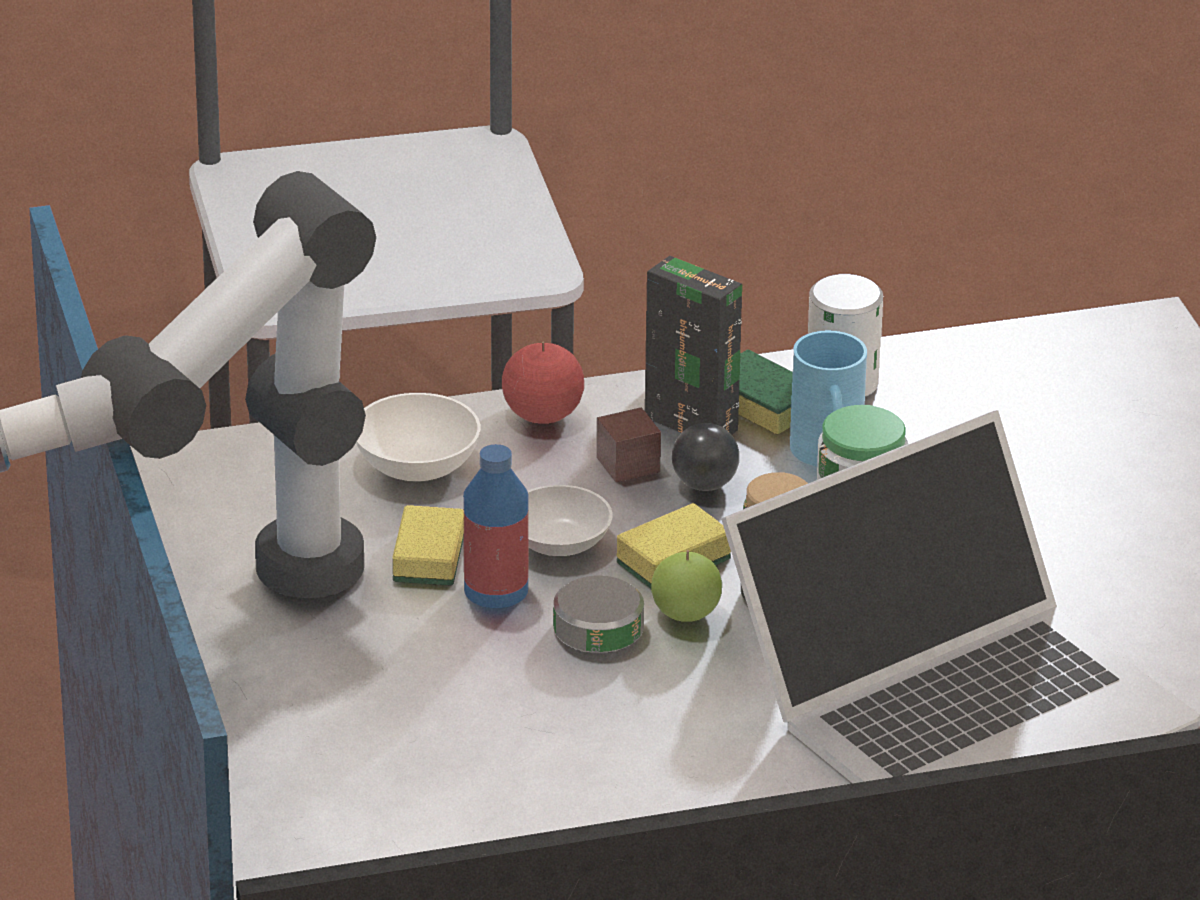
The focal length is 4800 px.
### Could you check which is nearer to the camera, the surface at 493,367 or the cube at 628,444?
The cube at 628,444.

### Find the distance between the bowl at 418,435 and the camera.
Approximately 4.77 m.

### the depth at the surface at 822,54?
Approximately 7.34 m.

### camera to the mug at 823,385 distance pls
Approximately 4.69 m.

